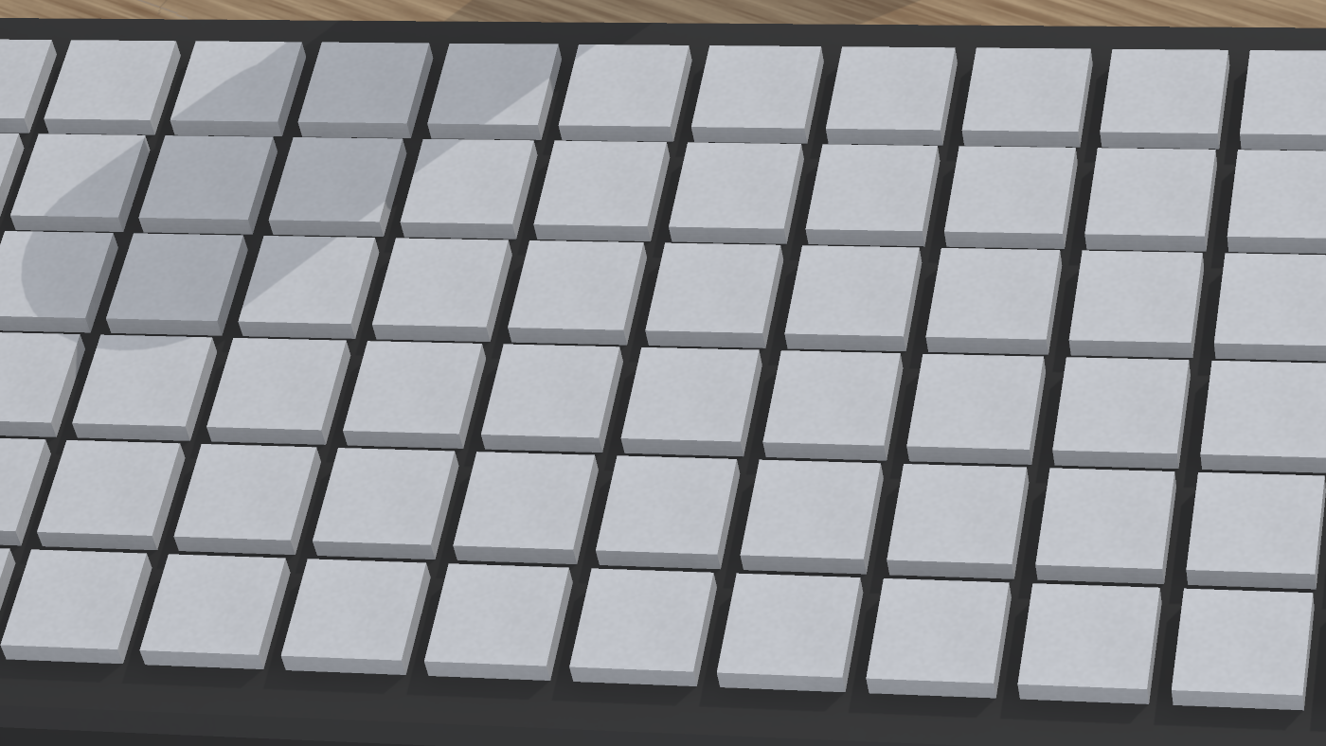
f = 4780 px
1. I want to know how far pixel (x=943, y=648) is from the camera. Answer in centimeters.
59.5
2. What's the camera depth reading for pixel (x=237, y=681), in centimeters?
61.3
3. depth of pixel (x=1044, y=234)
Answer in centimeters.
64.0
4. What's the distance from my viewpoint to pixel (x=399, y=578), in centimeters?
61.7
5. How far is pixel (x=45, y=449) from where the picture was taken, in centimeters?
64.3
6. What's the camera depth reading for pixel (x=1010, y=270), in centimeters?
63.6
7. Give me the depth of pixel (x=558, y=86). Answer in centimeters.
67.7
